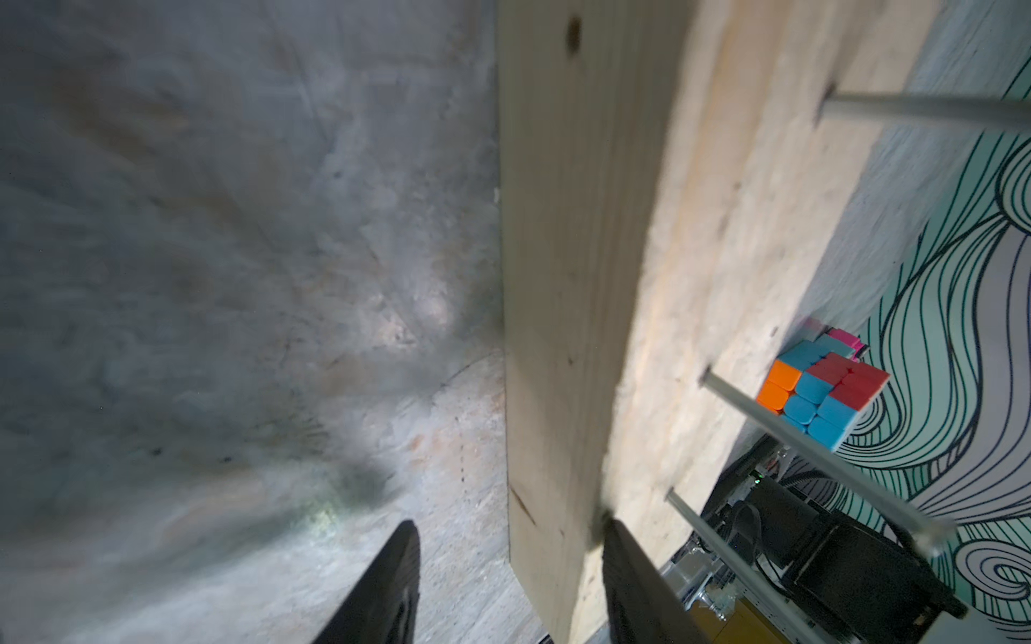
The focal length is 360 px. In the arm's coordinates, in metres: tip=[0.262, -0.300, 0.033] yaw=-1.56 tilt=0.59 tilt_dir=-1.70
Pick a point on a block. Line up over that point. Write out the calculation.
Block: at (800, 410)
Spot straight below the gripper: (464, 465)
Gap right in the image ≈ 0.256 m
Gap up in the image ≈ -0.094 m, after correcting for the viewing angle (in raw pixels, the point is above the landing spot)
Image right, in the arm's axes = (cos(yaw), sin(yaw)) = (cos(-1.56), sin(-1.56)) = (0.011, -1.000)
Image up, in the arm's axes = (-sin(yaw), cos(yaw)) = (1.000, 0.011)
Move = gap right × image right + gap up × image up = 0.256 × (0.011, -1.000) + (-0.094) × (1.000, 0.011) = (-0.091, -0.257) m
Goal = tip + move = (0.262, -0.300) + (-0.091, -0.257) = (0.171, -0.557) m
Distance to move = √((-0.091)² + (-0.257)²) = 0.273 m
Lined up before the move (within 0.02 m)? 0.273 ≥ 0.02, so no
